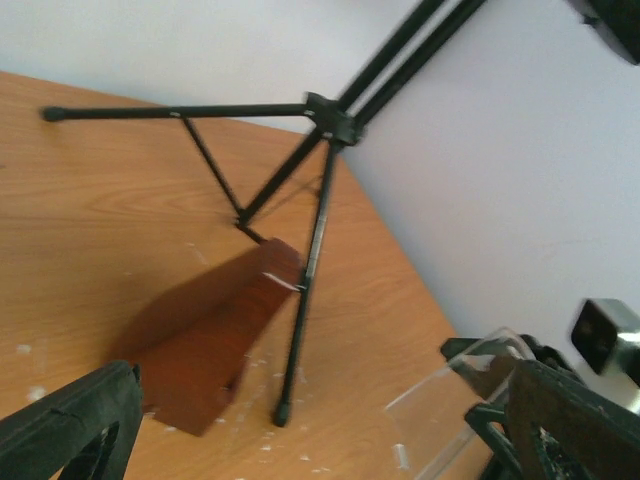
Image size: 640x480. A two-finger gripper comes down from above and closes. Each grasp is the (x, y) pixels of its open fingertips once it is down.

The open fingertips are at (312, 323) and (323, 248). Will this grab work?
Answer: No

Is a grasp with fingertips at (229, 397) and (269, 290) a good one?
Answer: No

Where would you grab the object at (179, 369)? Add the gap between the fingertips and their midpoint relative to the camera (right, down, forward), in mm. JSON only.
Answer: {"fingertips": [[202, 247], [301, 321]], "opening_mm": 86, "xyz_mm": [-44, 31, 272]}

